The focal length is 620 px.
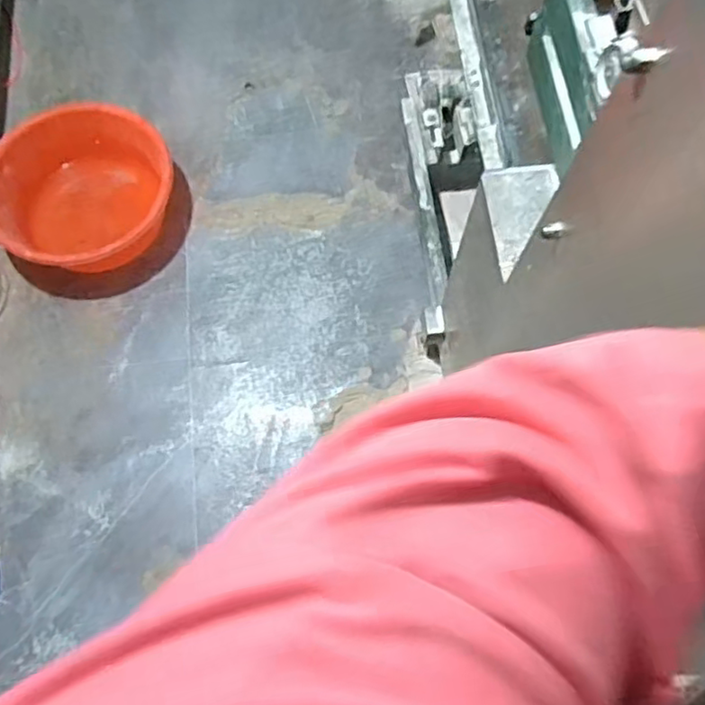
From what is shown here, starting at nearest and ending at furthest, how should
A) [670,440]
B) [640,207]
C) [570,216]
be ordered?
[670,440], [640,207], [570,216]

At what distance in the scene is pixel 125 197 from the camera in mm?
1531

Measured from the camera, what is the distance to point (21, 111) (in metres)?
1.545

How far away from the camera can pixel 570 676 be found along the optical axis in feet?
0.442

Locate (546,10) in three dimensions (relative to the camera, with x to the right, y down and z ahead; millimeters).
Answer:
(251, -444, 832)

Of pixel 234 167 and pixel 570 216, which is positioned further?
pixel 234 167

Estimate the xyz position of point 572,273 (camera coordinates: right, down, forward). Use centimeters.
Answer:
(21.7, -7.8, 62.4)

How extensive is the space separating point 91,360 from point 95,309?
0.429ft

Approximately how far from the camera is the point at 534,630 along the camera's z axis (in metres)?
0.135

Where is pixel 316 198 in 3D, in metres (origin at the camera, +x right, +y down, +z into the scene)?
(-0.085, -0.362, 1.486)

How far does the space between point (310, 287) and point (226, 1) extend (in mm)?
852

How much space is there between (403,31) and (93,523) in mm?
1403

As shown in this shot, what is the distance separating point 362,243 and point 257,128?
40.9cm

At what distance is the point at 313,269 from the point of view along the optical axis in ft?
4.690

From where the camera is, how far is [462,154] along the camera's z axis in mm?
1402

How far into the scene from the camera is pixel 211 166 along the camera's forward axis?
1504 millimetres

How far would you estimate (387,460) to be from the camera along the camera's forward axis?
0.526ft

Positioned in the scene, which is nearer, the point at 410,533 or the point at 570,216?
the point at 410,533

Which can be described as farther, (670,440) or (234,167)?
(234,167)

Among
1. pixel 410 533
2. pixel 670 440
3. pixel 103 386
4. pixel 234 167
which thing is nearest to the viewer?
pixel 410 533

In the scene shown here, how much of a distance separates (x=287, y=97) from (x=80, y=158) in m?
0.514

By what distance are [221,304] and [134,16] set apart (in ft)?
2.740

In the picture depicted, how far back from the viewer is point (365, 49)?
1643 mm
